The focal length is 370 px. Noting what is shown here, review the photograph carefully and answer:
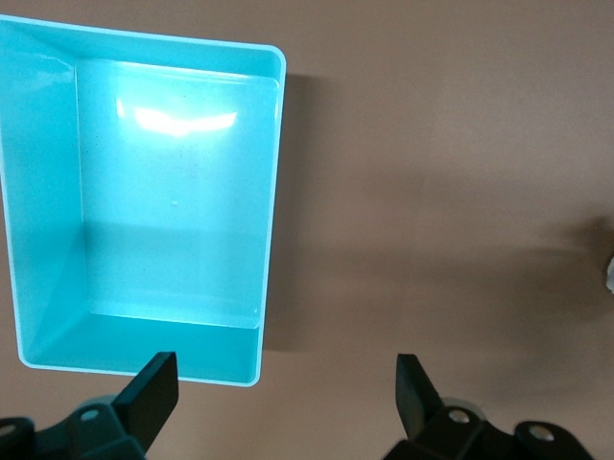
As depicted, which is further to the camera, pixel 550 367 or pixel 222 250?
pixel 550 367

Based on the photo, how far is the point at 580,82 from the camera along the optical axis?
0.404 metres

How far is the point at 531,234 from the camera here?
0.446 meters

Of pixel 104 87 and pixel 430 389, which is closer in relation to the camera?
pixel 430 389

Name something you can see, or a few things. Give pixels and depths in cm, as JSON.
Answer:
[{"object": "blue container", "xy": [174, 241], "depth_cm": 44.4}]

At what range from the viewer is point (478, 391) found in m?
0.502

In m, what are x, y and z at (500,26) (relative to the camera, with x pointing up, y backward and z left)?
(0.219, -0.389, -0.201)

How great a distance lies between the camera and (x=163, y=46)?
0.322 m

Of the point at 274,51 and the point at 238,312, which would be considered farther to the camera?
the point at 238,312

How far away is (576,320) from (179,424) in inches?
21.49

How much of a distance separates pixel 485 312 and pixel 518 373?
0.346 feet

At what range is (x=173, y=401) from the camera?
148 mm

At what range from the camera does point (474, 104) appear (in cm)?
40.8

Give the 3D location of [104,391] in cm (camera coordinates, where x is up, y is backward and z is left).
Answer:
(-21.2, -49.6, 27.7)

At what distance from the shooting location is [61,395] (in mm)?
497

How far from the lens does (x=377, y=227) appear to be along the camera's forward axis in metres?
0.442

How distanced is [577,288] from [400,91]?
333mm

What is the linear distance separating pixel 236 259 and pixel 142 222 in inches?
4.64
